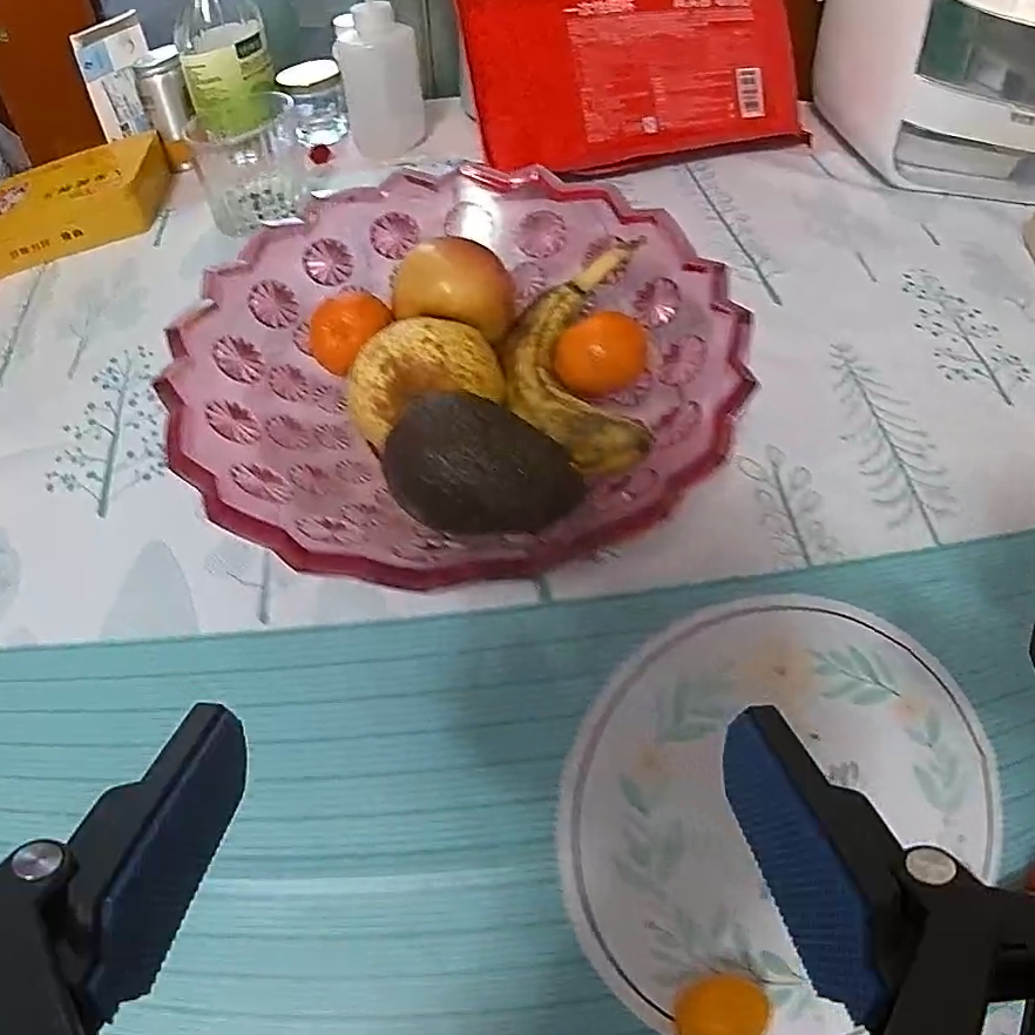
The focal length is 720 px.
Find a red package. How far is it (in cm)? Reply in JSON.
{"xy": [645, 61], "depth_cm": 42.8}
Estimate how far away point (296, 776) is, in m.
0.281
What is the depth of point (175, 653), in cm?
31.3
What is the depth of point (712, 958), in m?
0.231
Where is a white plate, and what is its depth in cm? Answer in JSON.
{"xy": [665, 898], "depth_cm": 24.6}
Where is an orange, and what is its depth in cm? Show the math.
Location: (346, 320)
Edges: (315, 359), (371, 294)
Apparent size = √((371 - 315)² + (359 - 294)²) = 86 px
True size ≈ 4.4 cm
Depth = focal length · true size / apparent size = 720 · 4.4 / 86 = 36.8 cm
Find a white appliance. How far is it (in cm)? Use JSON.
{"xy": [952, 97], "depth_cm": 39.3}
